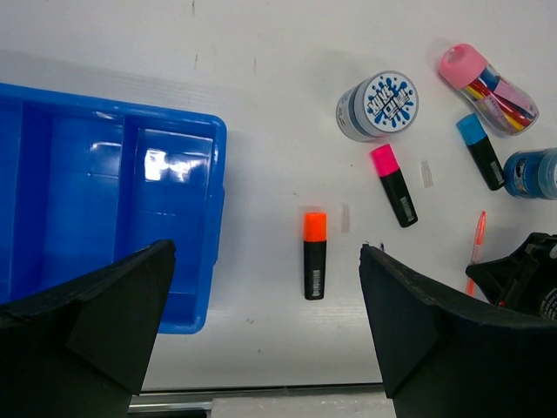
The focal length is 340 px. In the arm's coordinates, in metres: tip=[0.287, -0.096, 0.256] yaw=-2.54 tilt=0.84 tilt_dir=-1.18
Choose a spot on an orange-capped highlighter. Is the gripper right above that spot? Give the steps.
Orange-capped highlighter: at (314, 219)
Where the gripper would land: (226, 212)
Gap right in the picture ≈ 0.100 m
Gap up in the picture ≈ -0.008 m
Picture right, in the arm's axes = (cos(yaw), sin(yaw)) = (cos(-2.54), sin(-2.54)) = (-0.824, -0.566)
Picture up, in the arm's axes = (-sin(yaw), cos(yaw)) = (0.566, -0.824)
Move = gap right × picture right + gap up × picture up = 0.100 × (-0.824, -0.566) + (-0.008) × (0.566, -0.824) = (-0.087, -0.050) m
Goal = tip + move = (0.287, -0.096) + (-0.087, -0.050) = (0.200, -0.146) m
Length of the move = √((-0.087)² + (-0.050)²) = 0.100 m
Lined up (within 0.02 m)? 0.100 ≥ 0.02, so no
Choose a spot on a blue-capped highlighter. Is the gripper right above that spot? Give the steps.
Blue-capped highlighter: at (476, 139)
Where the gripper would land: (226, 212)
Gap right in the picture ≈ 0.312 m
Gap up in the picture ≈ 0.092 m
Picture right, in the arm's axes = (cos(yaw), sin(yaw)) = (cos(-2.54), sin(-2.54)) = (-0.824, -0.566)
Picture up, in the arm's axes = (-sin(yaw), cos(yaw)) = (0.566, -0.824)
Move = gap right × picture right + gap up × picture up = 0.312 × (-0.824, -0.566) + 0.092 × (0.566, -0.824) = (-0.205, -0.252) m
Goal = tip + move = (0.287, -0.096) + (-0.205, -0.252) = (0.082, -0.348) m
Length of the move = √((-0.205)² + (-0.252)²) = 0.325 m
Lined up (within 0.02 m)? 0.325 ≥ 0.02, so no
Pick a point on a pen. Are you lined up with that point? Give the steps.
Pen: at (479, 239)
Where the gripper would land: (226, 212)
Gap right in the picture ≈ 0.339 m
Gap up in the picture ≈ -0.038 m
Picture right, in the arm's axes = (cos(yaw), sin(yaw)) = (cos(-2.54), sin(-2.54)) = (-0.824, -0.566)
Picture up, in the arm's axes = (-sin(yaw), cos(yaw)) = (0.566, -0.824)
Move = gap right × picture right + gap up × picture up = 0.339 × (-0.824, -0.566) + (-0.038) × (0.566, -0.824) = (-0.301, -0.161) m
Goal = tip + move = (0.287, -0.096) + (-0.301, -0.161) = (-0.014, -0.257) m
Length of the move = √((-0.301)² + (-0.161)²) = 0.341 m
Lined up (within 0.02 m)? 0.341 ≥ 0.02, so no
